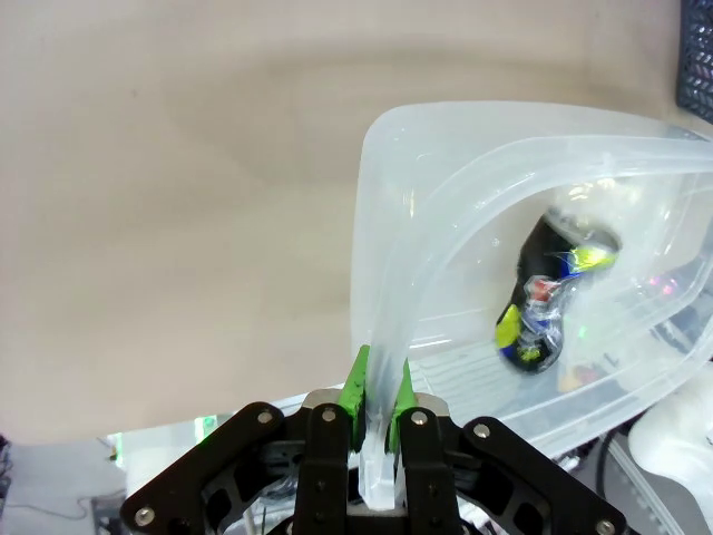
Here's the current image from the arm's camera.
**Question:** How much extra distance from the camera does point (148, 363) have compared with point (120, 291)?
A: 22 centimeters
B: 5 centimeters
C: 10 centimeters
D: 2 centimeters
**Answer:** B

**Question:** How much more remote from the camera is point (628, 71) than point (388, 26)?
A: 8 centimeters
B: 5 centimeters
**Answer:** A

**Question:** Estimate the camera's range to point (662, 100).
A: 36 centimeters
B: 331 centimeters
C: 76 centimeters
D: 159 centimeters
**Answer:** A

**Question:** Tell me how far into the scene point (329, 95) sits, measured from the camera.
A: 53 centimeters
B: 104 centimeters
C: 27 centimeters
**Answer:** C

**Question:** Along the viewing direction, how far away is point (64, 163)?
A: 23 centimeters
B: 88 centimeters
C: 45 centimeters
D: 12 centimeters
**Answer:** A

